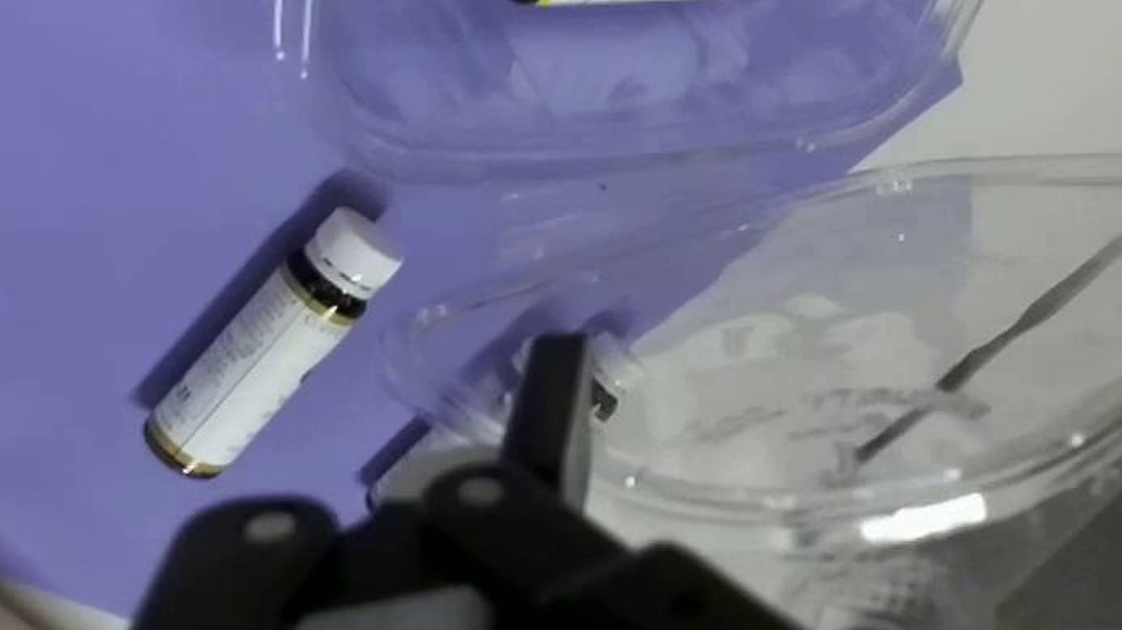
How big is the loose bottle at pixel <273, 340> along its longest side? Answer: I make the loose bottle at pixel <273, 340> about 8.1 centimeters.
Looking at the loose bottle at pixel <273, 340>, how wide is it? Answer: Around 2.4 centimeters, I'd say.
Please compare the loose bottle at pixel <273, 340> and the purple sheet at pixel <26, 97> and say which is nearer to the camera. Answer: The purple sheet is in front.
